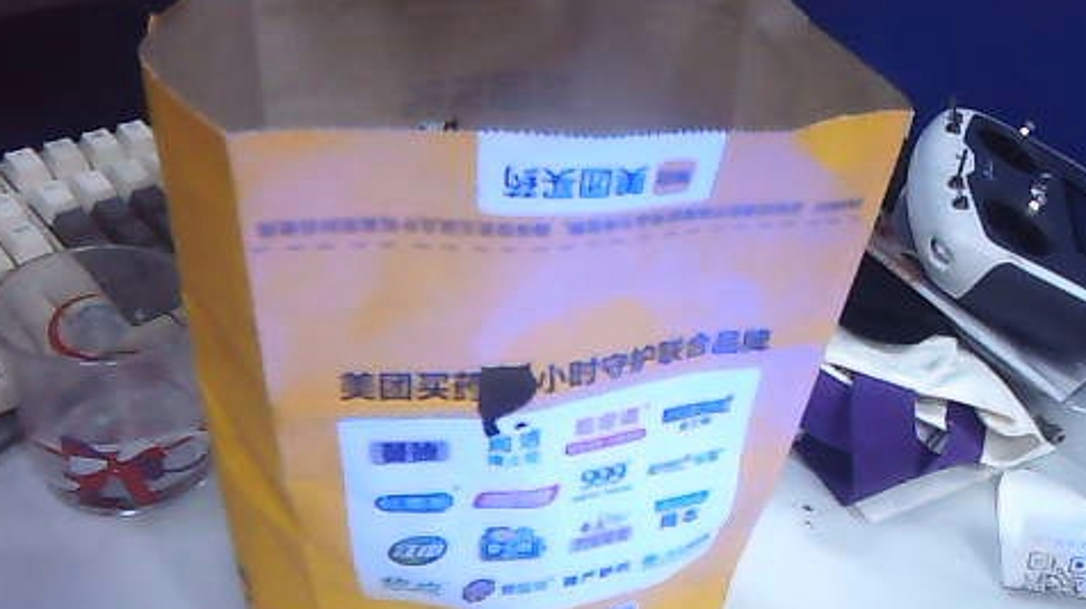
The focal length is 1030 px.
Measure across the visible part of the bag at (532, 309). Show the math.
Physical span ≈ 17.7 cm
Endpoints: (200, 370), (860, 249)
Span in the image = sqrt((860 - 200)^2 + (370 - 249)^2) = 671 px
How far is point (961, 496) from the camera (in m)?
0.569
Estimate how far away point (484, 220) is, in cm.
21.8
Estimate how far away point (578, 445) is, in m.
0.278
